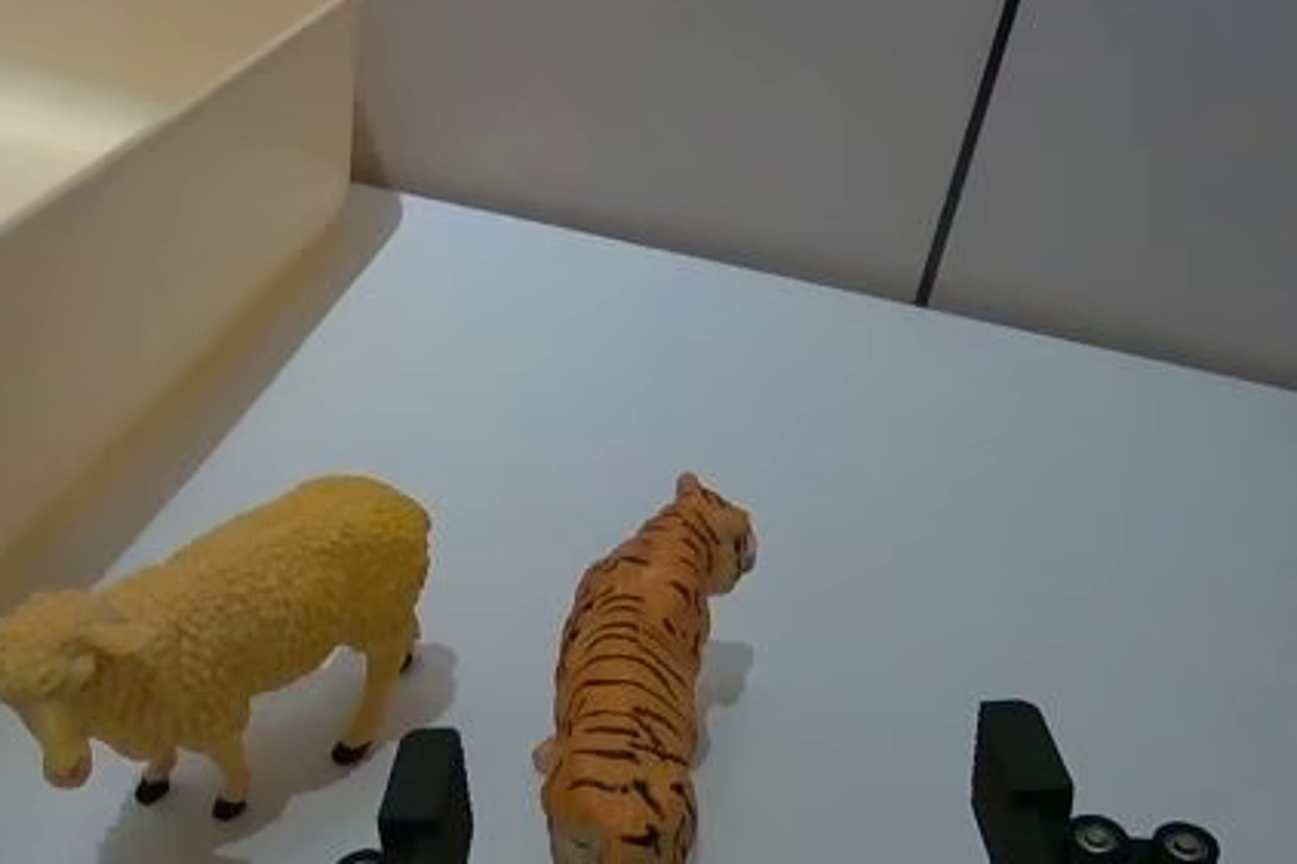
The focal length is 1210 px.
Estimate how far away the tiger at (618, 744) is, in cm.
19.2
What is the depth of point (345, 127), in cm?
37.1
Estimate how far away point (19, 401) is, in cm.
23.7
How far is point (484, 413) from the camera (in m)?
0.338
